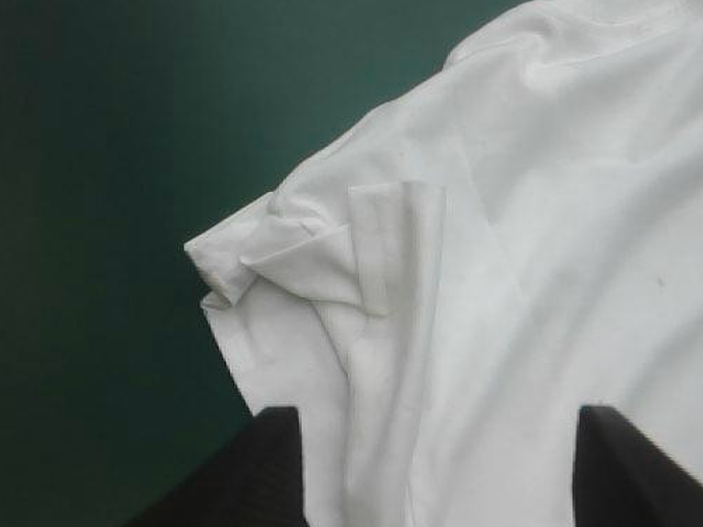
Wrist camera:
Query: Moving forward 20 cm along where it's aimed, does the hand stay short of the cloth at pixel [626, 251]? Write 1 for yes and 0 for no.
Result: 1
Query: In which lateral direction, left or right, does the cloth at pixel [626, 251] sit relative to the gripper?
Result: Right
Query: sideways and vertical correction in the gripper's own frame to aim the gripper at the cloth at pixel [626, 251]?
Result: Right by 10.2 cm, down by 4.9 cm
